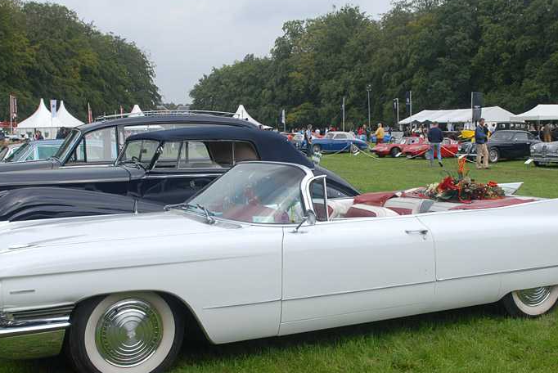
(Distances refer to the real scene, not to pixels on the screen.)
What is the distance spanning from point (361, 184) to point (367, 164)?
9369 mm

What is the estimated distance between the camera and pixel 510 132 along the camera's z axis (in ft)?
86.7

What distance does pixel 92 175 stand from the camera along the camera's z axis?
756cm

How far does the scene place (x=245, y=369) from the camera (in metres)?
4.09

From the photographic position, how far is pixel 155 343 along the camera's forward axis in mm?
3932

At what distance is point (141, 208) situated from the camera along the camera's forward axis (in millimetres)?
6491

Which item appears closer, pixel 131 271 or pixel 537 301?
pixel 131 271

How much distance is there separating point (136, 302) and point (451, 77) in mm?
67942

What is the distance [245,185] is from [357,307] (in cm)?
120

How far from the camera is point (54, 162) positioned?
8901 mm

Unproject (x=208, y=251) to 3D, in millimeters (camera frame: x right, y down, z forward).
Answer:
(-425, 393, 3902)

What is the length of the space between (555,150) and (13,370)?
21054 mm

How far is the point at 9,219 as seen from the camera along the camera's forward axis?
235 inches

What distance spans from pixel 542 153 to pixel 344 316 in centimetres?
2017

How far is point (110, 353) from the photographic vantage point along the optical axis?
12.5ft

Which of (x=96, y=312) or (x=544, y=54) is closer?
(x=96, y=312)

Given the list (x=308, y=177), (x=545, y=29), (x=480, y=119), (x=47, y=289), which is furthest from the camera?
(x=545, y=29)

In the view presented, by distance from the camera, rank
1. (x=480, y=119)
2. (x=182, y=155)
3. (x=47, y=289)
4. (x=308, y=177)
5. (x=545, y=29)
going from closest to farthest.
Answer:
(x=47, y=289), (x=308, y=177), (x=182, y=155), (x=480, y=119), (x=545, y=29)

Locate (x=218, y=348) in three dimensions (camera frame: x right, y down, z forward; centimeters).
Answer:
(-42, 113, 450)

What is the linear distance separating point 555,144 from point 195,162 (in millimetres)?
17859

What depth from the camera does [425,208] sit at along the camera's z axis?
17.4 feet

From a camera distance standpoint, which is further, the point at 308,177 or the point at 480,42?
the point at 480,42

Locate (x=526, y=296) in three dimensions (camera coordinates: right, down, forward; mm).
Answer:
(1962, 873, 4994)
